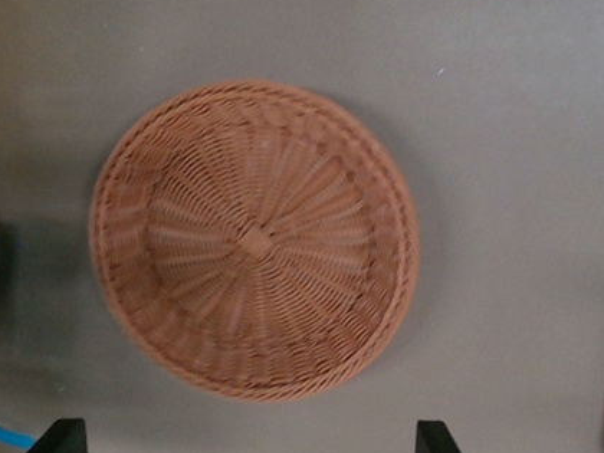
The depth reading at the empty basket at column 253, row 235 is 52 cm.
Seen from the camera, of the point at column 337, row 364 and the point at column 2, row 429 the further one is the point at column 2, row 429.
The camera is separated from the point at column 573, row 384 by 54 cm.
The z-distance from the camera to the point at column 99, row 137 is 54 cm.
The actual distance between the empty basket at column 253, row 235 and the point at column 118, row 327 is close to 19 cm.
